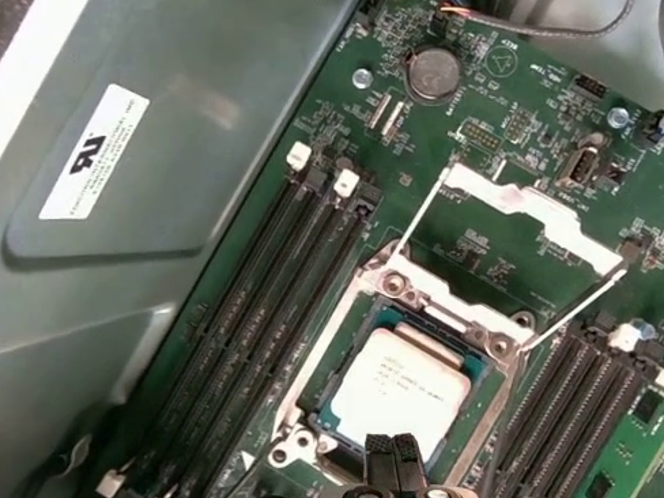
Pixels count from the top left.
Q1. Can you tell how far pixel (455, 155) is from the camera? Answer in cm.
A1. Approximately 20.9 centimetres.

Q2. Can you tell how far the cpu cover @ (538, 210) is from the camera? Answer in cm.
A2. Approximately 15.4 centimetres.

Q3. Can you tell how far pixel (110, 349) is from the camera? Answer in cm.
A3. Approximately 19.2 centimetres.

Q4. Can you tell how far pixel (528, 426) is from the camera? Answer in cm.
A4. Approximately 20.5 centimetres.

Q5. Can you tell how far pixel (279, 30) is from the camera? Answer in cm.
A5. Approximately 16.3 centimetres.

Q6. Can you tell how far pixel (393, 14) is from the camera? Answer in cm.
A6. Approximately 21.1 centimetres.

